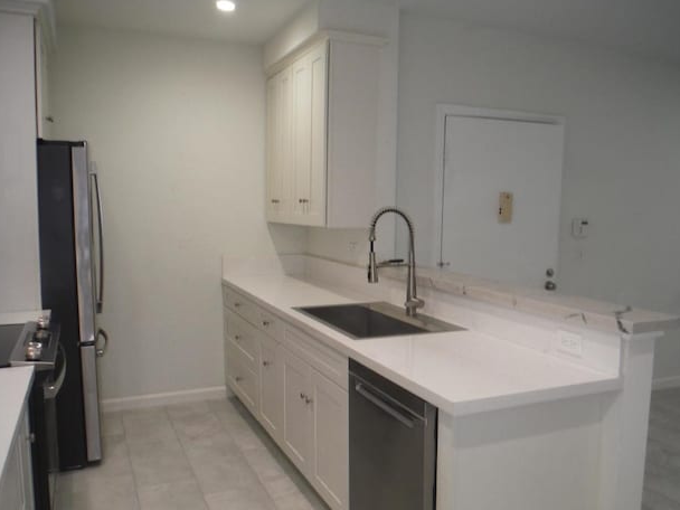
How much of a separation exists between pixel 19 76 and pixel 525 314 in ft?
8.46

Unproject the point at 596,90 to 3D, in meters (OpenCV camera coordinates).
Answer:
(1.80, -1.16, 4.05)

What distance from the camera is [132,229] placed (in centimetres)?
385

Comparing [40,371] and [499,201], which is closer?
[40,371]

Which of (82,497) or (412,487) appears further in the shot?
(82,497)

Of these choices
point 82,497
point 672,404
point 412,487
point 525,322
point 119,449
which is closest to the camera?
point 412,487

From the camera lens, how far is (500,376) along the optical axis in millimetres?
1835

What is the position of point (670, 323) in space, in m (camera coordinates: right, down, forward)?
(1.03, 0.22, 1.80)

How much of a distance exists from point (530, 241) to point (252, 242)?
1940 millimetres

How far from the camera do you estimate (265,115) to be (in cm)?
410

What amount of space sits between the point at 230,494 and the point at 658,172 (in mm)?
3799

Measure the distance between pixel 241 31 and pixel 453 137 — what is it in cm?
151

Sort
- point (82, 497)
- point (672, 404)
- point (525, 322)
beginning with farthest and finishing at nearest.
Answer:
point (672, 404), point (82, 497), point (525, 322)

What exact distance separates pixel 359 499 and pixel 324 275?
198 cm

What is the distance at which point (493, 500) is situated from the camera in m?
1.73

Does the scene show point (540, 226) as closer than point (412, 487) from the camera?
No

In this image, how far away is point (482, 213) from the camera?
3738 mm

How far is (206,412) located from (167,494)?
110cm

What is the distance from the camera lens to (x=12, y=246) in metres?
2.88

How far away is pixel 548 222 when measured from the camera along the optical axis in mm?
3933

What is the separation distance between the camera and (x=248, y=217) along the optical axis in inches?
164

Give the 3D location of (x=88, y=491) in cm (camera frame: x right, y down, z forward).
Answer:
(-124, 117, 286)

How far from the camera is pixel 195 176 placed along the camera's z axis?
13.1 feet
